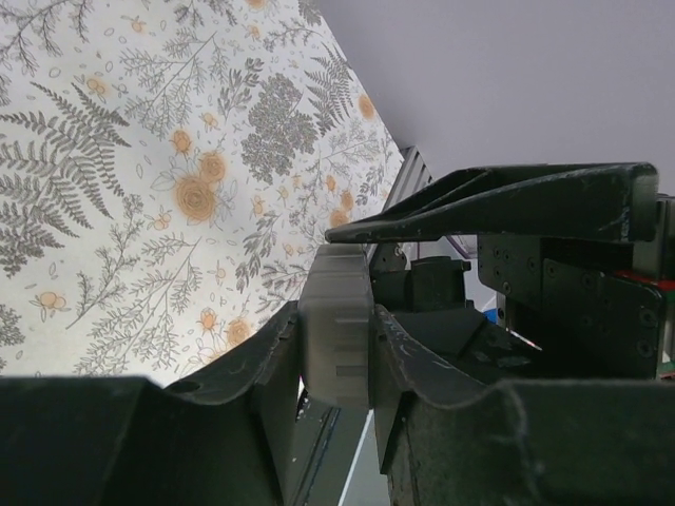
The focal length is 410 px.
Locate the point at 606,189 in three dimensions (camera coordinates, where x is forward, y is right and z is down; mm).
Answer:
(118, 78, -20)

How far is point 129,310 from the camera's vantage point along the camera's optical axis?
0.34 meters

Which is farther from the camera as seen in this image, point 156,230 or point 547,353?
point 156,230

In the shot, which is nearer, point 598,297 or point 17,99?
point 598,297

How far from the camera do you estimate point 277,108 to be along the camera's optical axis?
50.2 cm

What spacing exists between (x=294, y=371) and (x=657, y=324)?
4.35 inches

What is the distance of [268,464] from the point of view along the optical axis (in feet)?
0.24

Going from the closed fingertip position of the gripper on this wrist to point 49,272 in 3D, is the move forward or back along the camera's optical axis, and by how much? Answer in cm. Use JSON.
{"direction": "forward", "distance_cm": 14.9}

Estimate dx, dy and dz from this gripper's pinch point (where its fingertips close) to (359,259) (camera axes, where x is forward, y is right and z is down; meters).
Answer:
(0.014, 0.010, -0.018)

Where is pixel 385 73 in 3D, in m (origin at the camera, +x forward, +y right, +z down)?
(0.674, 0.076, -0.302)

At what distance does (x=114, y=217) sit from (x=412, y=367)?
0.33m

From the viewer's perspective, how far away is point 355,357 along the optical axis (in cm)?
12.5

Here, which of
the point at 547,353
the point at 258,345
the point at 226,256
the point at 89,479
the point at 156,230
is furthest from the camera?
the point at 226,256

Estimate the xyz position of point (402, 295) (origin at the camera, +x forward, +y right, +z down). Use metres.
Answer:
(0.553, 0.085, 0.052)

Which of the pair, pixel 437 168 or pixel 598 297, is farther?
pixel 437 168

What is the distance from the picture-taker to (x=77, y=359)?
1.001 feet

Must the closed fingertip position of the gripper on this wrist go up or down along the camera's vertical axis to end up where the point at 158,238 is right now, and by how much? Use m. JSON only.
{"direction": "up", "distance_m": 0.035}

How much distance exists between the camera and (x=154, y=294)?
35.7cm

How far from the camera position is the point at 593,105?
0.61 m

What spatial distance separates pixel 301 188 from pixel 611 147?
0.51 meters

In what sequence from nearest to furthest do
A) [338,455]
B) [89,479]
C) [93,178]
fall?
[89,479] → [93,178] → [338,455]

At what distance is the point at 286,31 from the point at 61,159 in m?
0.34

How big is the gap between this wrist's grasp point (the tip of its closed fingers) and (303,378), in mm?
29

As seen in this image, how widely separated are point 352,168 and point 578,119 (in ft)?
1.19

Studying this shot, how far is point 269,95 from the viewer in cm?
49.4

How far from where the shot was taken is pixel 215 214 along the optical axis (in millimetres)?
416

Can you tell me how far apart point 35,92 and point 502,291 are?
353 millimetres
